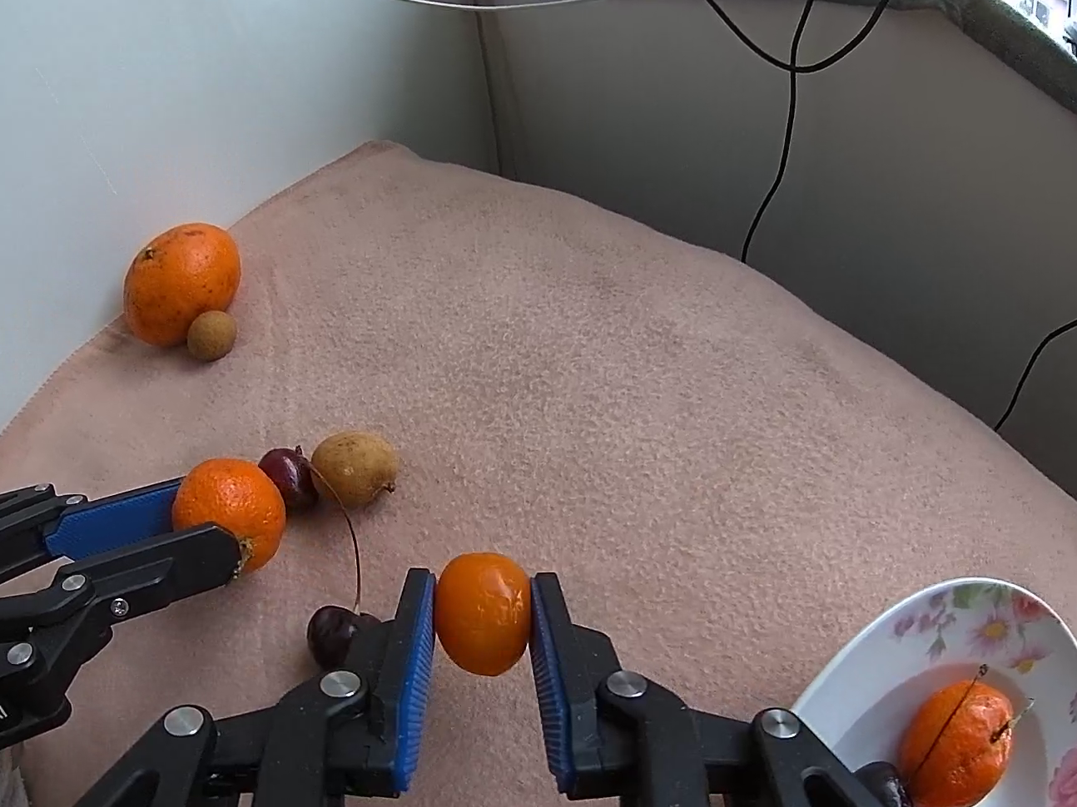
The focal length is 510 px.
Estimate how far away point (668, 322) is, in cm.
20.0
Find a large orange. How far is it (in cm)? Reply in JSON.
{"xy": [186, 275], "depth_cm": 21.9}
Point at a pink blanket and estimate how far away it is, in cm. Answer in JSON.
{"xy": [603, 403], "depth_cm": 18.4}
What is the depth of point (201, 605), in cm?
16.4
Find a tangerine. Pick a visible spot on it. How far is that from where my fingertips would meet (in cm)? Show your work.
Where the fingertips would meet: pixel (479, 599), depth ≈ 12.9 cm
Tangerine: pixel (482, 594), depth ≈ 10.9 cm
Ahead = object depth - fingertip depth = 10.9 - 12.9 = -2.0 cm
Right of the fingertips ≈ 0.0 cm
Down from the fingertips ≈ -0.7 cm
Total distance = √(ahead² + right² + down²) = √((-2.0)² + 0.0² + (-0.7)²) = 2.1 cm
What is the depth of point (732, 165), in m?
0.28
